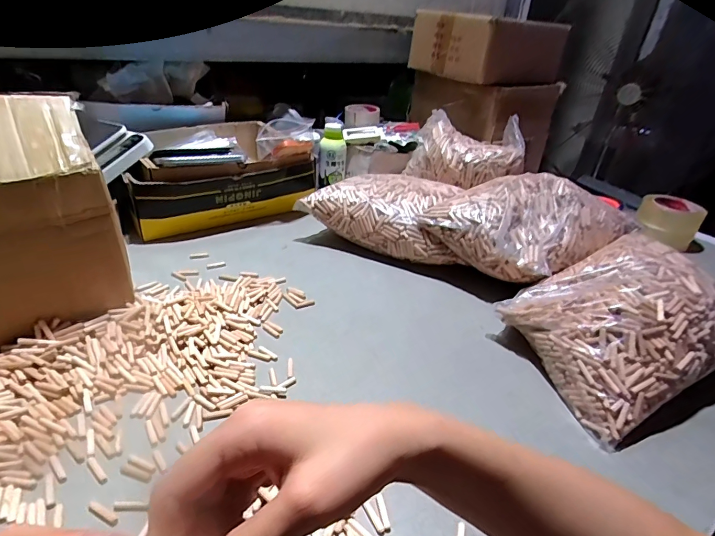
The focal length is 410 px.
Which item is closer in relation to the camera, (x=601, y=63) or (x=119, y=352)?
(x=119, y=352)

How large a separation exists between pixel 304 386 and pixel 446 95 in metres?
0.92

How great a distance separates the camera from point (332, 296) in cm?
62.3

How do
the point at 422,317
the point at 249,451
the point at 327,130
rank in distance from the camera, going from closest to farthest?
the point at 249,451 → the point at 422,317 → the point at 327,130

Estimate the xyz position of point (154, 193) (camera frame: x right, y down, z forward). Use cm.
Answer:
(-32.5, -11.8, 66.6)

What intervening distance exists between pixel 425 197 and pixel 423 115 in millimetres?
553

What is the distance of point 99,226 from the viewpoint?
0.46m

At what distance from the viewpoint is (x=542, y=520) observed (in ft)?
0.80

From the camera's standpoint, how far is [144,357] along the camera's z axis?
1.513 ft

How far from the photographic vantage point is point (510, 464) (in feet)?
0.79

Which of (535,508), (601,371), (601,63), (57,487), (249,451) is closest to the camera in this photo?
(249,451)

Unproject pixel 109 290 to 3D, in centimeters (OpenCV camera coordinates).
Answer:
(-29.5, 2.7, 49.3)

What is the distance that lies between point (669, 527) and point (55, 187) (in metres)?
0.59

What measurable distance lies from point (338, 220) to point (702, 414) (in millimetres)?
548

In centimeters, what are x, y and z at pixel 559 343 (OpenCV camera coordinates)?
(23.5, 8.8, 47.7)

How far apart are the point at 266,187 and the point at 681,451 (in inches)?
27.78

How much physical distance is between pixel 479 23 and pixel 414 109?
0.30 meters

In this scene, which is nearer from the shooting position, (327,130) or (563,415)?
(563,415)

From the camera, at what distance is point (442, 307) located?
23.50 inches

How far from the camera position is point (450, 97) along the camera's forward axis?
1088 millimetres

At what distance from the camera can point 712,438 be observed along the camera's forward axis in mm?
447

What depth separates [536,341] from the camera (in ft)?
1.68

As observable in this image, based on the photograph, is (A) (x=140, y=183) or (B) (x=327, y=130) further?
(B) (x=327, y=130)
